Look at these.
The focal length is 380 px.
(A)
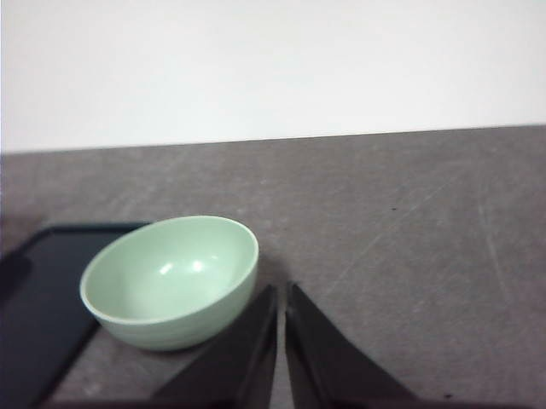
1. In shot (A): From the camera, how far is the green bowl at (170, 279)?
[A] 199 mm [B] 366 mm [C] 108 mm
[B]
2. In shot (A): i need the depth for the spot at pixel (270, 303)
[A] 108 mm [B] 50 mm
[A]
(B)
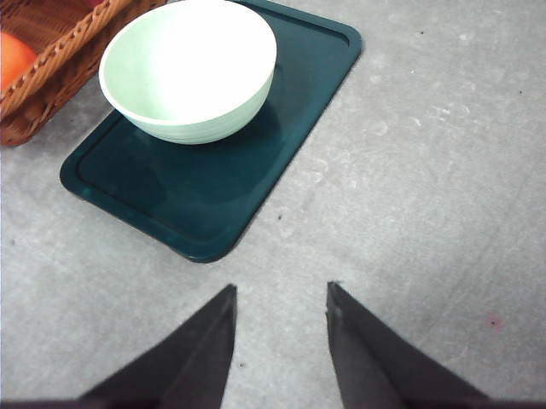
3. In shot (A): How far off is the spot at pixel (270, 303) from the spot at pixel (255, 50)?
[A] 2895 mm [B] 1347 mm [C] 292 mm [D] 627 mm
[D]
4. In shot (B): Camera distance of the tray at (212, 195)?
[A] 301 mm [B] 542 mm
[A]
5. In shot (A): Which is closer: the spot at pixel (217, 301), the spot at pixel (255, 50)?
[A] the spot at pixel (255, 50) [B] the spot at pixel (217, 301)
[B]
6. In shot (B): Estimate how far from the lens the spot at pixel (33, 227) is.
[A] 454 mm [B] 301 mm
[B]
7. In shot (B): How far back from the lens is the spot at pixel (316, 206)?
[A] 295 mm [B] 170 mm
[A]
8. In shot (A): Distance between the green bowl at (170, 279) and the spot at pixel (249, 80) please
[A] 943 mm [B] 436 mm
[B]
